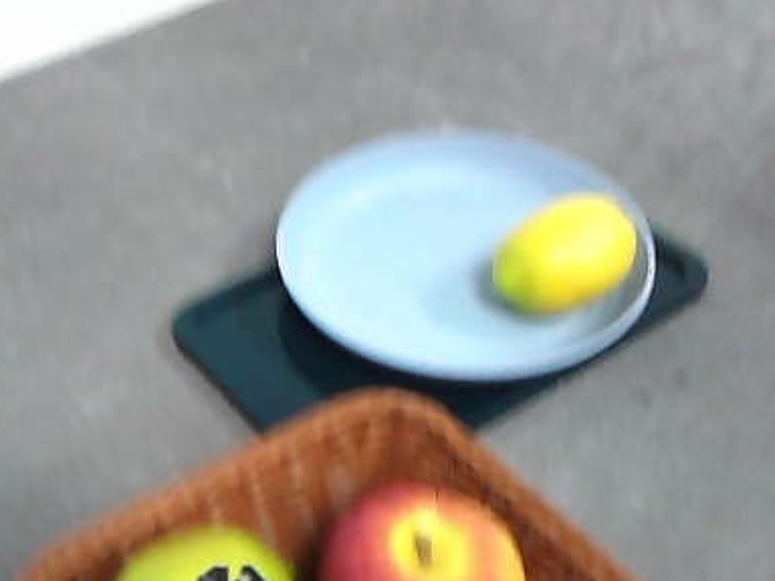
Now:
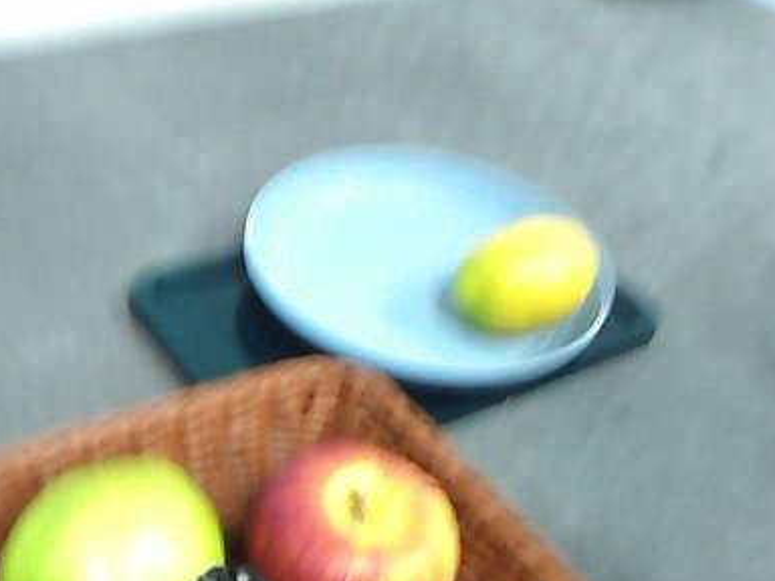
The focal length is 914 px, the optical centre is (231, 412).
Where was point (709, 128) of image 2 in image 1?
[740, 41]
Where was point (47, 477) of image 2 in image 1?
[124, 550]
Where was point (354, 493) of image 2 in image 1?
[418, 538]
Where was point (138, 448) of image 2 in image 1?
[205, 507]
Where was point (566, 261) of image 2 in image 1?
[603, 239]
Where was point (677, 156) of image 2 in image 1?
[709, 80]
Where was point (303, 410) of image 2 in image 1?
[358, 442]
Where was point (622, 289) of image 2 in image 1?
[667, 242]
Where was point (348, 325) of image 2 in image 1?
[391, 327]
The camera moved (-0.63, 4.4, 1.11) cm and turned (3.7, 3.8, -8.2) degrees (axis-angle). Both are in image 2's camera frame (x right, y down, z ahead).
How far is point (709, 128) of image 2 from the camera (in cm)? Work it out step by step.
Same point in image 1: (740, 41)
Lens distortion: small
Without the rotation = (740, 41) rotated by (-3.7, -3.8, 8.2) degrees = (694, 187)
Parallax in y = 187 - 128 = 59 px
Pixels from centre = 187 - 412 = -225 px
Depth = (focal length * move down - pixels from centre * move ahead) / parallax = (914 * 4.4 - (-225) * 1.11) / 59 = (4021.6 - (-249.75)) / 59 = 4271.35 / 59 = 72.4 cm
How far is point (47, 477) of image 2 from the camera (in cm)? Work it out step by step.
Same point in image 1: (124, 550)
Lens distortion: small
Without the rotation = (124, 550) rotated by (-3.7, -3.8, 8.2) degrees = (37, 591)
Parallax in y = 591 - 477 = 114 px
Pixels from centre = 591 - 412 = 179 px
Depth = (focal length * move down - pixels from centre * move ahead) / parallax = (914 * 4.4 - 179 * 1.11) / 114 = (4021.6 - 198.69) / 114 = 3822.91 / 114 = 33.5 cm
